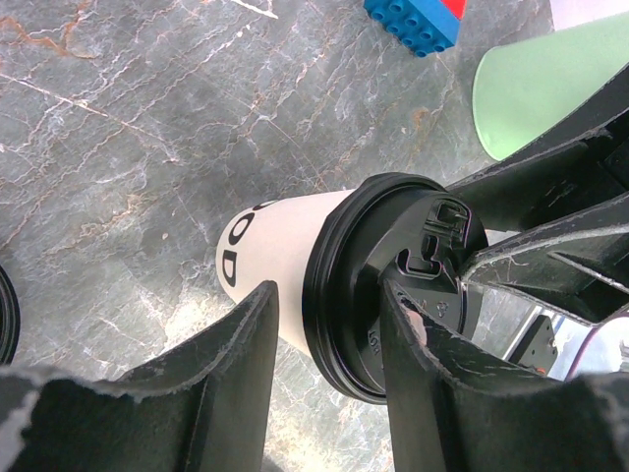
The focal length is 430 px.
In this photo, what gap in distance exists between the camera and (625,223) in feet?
0.501

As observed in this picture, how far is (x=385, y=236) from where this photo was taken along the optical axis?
0.142 metres

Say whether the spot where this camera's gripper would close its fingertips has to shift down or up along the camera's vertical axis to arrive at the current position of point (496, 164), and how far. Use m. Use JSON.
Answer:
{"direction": "up", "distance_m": 0.051}

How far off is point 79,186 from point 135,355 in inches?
3.34

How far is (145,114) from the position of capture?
20.6cm

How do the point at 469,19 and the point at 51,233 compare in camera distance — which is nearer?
the point at 51,233

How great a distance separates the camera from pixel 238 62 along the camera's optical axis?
0.232m

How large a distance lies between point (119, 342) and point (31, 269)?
5.1 cm

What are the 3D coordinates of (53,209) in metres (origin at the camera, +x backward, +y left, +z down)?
(-0.186, 0.112, -0.011)

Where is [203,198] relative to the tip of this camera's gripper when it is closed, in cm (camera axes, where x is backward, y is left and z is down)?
(-7.7, 6.2, -3.9)

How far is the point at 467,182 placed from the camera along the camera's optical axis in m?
0.187

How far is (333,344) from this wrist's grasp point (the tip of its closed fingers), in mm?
19

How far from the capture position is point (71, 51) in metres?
0.185

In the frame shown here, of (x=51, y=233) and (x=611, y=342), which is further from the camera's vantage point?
(x=611, y=342)

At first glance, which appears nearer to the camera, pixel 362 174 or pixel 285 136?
pixel 285 136

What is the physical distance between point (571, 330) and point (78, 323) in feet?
1.857

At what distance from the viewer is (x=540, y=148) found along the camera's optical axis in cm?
18.6

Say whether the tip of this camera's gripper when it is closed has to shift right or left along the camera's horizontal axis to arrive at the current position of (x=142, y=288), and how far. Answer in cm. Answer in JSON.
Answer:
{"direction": "left", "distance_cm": 8.8}

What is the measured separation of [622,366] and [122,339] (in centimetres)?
77.9

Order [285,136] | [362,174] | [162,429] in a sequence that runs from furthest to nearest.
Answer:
[362,174], [285,136], [162,429]

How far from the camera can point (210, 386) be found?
2.66 inches

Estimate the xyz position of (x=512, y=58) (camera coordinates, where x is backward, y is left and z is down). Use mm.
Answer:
(-348, -166, -149)

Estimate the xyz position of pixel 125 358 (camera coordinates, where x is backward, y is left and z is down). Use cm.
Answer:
(-20.9, 9.2, 5.9)

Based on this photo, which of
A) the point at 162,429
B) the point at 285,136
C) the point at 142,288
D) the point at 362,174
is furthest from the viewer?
the point at 362,174

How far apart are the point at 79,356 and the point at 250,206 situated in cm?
11.1

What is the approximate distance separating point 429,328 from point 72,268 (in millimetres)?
165

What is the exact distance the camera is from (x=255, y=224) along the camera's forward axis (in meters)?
0.199
